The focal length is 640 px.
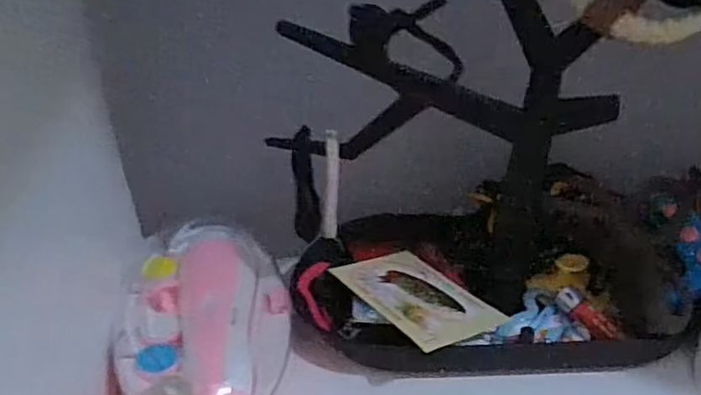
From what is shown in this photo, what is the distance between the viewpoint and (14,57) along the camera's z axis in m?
0.25

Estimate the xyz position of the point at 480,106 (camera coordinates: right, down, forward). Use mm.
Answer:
(60, -41, 291)

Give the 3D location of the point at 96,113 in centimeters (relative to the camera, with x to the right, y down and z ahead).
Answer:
(-12.1, -3.9, 31.9)

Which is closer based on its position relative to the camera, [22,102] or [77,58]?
[22,102]

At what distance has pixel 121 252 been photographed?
328 millimetres

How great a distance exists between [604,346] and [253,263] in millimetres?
192

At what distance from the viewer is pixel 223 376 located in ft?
0.91

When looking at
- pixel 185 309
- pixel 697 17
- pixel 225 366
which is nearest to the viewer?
pixel 697 17

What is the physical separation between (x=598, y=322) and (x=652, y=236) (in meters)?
0.06

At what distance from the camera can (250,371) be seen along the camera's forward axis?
28.8 centimetres

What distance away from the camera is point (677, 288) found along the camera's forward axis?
1.056ft

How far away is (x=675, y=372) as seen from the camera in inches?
12.21

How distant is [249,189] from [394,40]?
0.17 meters

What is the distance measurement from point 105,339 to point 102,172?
8.3 centimetres

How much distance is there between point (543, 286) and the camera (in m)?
0.35

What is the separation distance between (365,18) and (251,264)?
0.476 feet

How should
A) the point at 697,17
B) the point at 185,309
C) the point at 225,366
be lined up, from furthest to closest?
the point at 185,309
the point at 225,366
the point at 697,17

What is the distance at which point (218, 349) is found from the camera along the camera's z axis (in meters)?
0.29

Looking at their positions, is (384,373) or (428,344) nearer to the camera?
(428,344)

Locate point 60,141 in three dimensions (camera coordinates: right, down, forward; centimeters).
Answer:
(-12.2, -2.3, 28.2)

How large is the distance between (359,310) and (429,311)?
35 millimetres

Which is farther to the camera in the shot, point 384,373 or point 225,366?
point 384,373

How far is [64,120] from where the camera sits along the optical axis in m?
0.29
